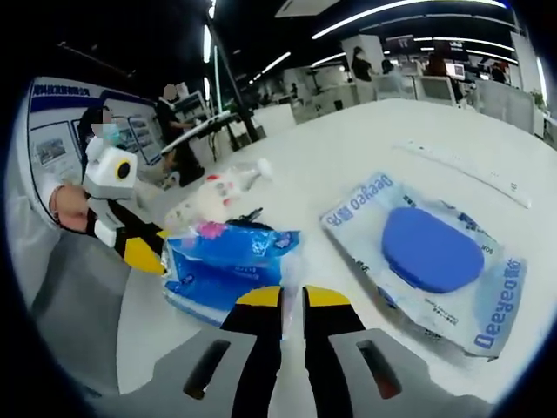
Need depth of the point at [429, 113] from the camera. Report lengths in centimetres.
43.6 cm

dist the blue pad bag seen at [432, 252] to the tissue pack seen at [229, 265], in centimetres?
16.4 cm

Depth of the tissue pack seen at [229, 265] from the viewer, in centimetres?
13.4 cm

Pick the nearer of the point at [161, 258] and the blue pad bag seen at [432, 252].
the blue pad bag seen at [432, 252]

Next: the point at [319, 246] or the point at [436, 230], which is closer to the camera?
the point at [436, 230]

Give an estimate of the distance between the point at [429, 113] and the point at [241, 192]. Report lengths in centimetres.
64.3 cm

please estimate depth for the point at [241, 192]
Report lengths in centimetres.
31.5 cm

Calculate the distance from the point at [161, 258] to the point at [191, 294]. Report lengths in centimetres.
5.6 cm

